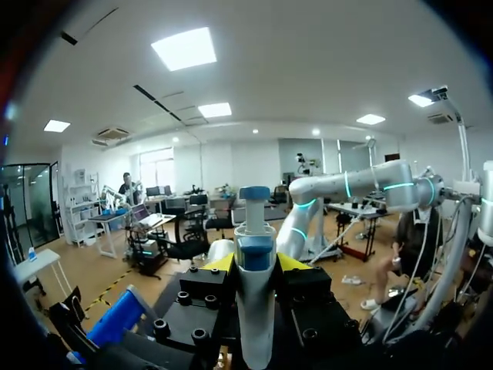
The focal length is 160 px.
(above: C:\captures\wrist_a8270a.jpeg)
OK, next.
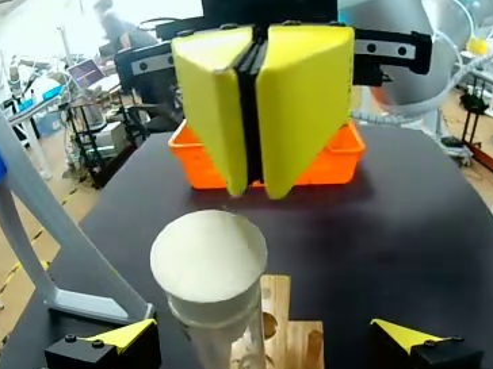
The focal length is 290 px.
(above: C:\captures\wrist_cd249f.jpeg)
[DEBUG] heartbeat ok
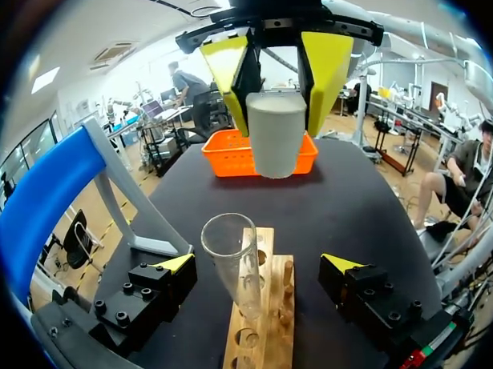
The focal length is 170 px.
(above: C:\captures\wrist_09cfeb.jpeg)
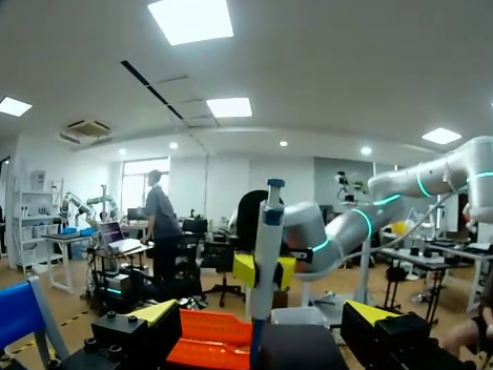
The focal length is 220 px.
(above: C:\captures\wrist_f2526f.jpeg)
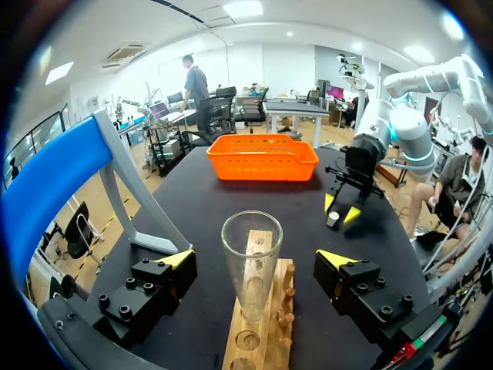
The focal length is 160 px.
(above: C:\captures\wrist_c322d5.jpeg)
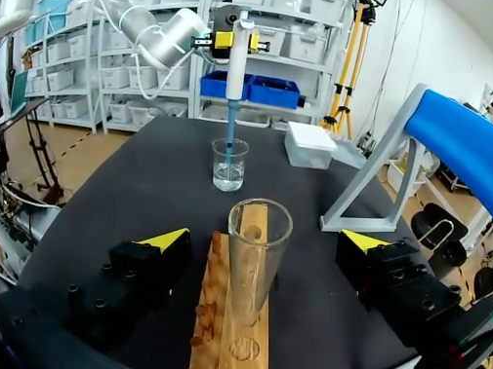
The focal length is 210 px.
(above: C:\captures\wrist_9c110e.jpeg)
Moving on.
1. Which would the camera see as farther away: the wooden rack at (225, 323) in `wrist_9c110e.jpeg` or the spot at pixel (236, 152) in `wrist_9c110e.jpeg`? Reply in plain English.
The spot at pixel (236, 152) in `wrist_9c110e.jpeg`, it's more distant.
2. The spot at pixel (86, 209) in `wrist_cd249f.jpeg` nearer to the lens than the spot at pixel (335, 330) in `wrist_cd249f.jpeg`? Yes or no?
No.
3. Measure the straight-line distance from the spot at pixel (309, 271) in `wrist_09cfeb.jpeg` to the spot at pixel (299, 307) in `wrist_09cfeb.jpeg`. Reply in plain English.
The distance is about 6 centimeters.
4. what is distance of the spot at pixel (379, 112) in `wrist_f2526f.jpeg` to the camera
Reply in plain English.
282 centimeters from the camera.
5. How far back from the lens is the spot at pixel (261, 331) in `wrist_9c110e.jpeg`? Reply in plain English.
The depth is 13 centimeters.
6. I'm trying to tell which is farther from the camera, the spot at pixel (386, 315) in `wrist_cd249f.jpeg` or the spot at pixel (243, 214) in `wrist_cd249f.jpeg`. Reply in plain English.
I think the spot at pixel (243, 214) in `wrist_cd249f.jpeg`.
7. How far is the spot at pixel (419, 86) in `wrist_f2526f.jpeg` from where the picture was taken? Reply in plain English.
It's about 188 centimeters away.
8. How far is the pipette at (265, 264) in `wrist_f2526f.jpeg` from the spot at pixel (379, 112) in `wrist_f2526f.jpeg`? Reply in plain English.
I get 349 centimeters.
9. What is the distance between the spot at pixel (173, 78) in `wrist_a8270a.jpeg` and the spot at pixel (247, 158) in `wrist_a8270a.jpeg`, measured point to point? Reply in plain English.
I get 392 centimeters.
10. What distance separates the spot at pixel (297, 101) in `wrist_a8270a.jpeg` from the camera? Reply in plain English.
About 276 centimeters from the camera.
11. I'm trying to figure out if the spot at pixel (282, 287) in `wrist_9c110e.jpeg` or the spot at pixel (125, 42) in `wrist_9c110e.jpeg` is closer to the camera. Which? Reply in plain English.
Pretty sure it's the spot at pixel (282, 287) in `wrist_9c110e.jpeg`.
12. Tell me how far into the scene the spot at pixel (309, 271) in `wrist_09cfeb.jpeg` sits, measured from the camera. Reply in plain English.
The camera is 23 centimeters from the spot at pixel (309, 271) in `wrist_09cfeb.jpeg`.
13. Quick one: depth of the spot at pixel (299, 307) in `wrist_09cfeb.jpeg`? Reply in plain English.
Looks like 19 centimeters.
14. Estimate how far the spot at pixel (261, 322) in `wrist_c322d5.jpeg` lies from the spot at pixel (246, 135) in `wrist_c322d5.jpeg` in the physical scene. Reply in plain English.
roughly 49 centimeters
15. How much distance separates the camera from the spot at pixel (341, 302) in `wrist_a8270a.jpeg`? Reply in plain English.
Looks like 122 centimeters.
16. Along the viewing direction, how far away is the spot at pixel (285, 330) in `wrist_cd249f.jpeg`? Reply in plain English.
It's 17 centimeters away.
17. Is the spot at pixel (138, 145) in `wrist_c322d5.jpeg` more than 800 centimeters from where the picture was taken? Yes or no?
No.
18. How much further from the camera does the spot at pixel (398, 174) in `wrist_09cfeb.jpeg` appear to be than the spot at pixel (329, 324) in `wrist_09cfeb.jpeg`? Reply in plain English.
141 centimeters behind.
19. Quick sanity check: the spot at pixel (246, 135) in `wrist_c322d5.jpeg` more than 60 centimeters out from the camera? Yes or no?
No.
